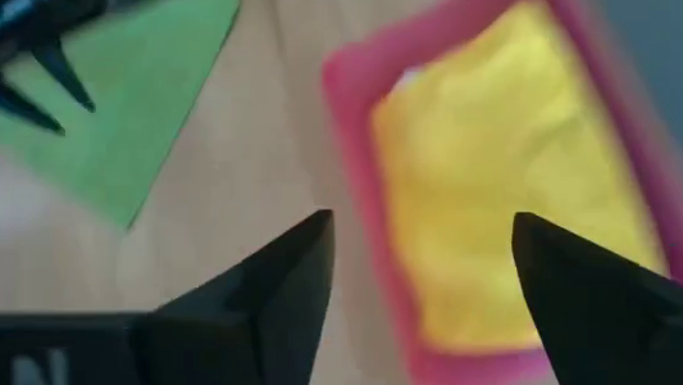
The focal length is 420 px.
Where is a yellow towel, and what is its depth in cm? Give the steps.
Location: (495, 139)
Endpoints: (393, 237), (613, 133)
Size in pixels = √((613 - 393)² + (237 - 133)²) = 243 px
Real size ≈ 16.1 cm
Depth = focal length × real size / size in pixels = 420 × 16.1 / 243 = 27.8 cm
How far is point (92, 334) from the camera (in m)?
0.034
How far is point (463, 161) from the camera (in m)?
0.292
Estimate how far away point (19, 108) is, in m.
0.300
